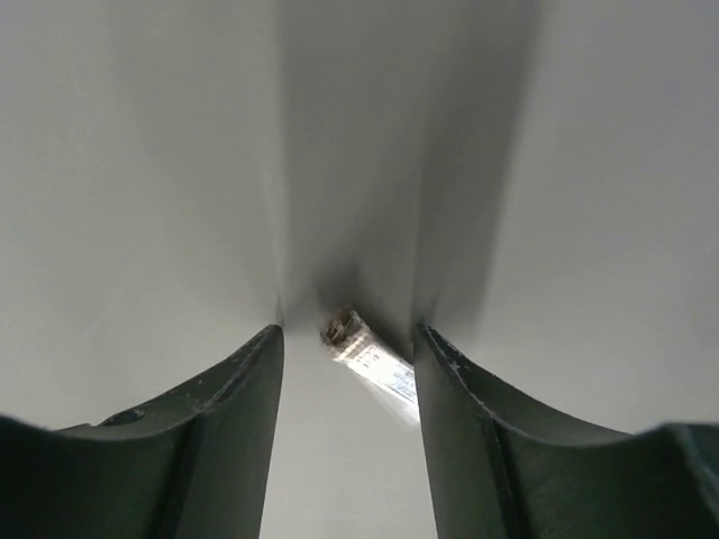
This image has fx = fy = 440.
**Question:** Depth estimate for the surface at (681, 206), please. No need to be exact.
**Answer:** roughly 12 cm

**Question:** Depth estimate for the surface at (370, 331), please. No need to be exact.
**Answer:** roughly 15 cm

**Question:** Depth estimate for the surface at (223, 186), please. No need to be exact.
**Answer:** roughly 12 cm

**Question:** Depth estimate for the surface at (154, 147), please. No need to be exact.
**Answer:** roughly 12 cm

**Question:** Depth estimate for the surface at (469, 474), please. No need to be exact.
**Answer:** roughly 7 cm

